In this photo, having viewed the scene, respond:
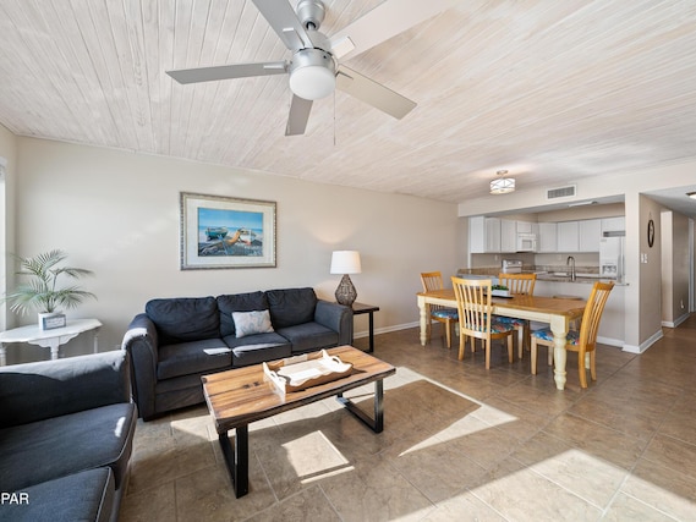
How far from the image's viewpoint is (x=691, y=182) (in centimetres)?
339

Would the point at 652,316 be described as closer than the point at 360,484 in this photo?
No

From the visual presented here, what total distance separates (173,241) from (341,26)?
2695 mm

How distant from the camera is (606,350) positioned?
399 centimetres

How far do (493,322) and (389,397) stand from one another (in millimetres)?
1768

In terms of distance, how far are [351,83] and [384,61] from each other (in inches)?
12.7

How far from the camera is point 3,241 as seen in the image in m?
2.25

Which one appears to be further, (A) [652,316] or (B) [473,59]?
(A) [652,316]

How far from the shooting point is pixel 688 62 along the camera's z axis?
172 centimetres

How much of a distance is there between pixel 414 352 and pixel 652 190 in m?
3.44

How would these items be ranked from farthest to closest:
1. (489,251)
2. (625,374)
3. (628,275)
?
(489,251)
(628,275)
(625,374)

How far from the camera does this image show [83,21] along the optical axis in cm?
129

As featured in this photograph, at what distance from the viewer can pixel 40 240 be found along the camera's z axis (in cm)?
250

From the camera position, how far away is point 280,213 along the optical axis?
12.5 ft

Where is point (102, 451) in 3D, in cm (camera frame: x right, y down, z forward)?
(-107, 83, 120)

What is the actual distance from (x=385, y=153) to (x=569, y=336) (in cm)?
260

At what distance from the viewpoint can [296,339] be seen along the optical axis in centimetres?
293

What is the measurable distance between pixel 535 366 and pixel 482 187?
2661 millimetres

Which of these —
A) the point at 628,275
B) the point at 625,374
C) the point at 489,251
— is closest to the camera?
the point at 625,374

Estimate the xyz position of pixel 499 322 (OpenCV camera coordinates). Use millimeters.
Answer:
(1812, 736, 3598)

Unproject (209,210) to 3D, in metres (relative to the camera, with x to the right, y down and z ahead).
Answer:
(-1.61, -0.58, 3.28)

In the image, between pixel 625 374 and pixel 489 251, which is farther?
pixel 489 251

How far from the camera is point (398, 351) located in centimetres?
385
